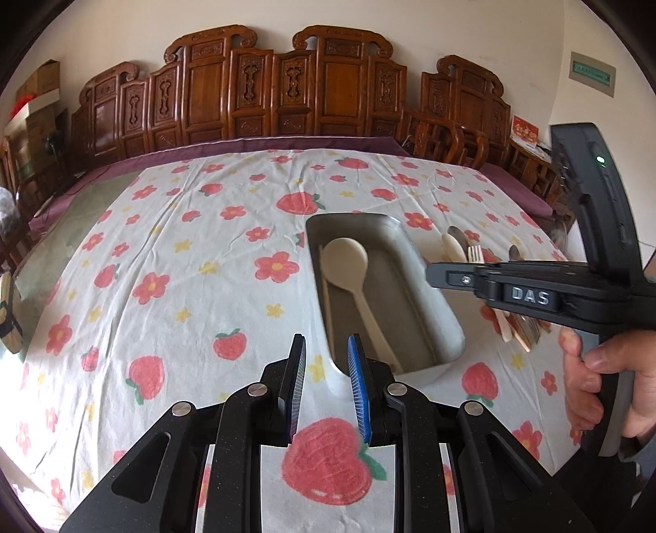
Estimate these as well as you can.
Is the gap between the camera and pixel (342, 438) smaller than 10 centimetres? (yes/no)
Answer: No.
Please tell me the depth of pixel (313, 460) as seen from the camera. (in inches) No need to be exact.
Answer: 6
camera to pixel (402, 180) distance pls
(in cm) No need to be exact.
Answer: 53
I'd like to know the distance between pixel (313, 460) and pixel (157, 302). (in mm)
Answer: 243
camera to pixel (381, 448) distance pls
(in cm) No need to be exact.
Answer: 17
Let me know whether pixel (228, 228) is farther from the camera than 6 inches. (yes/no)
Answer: Yes.
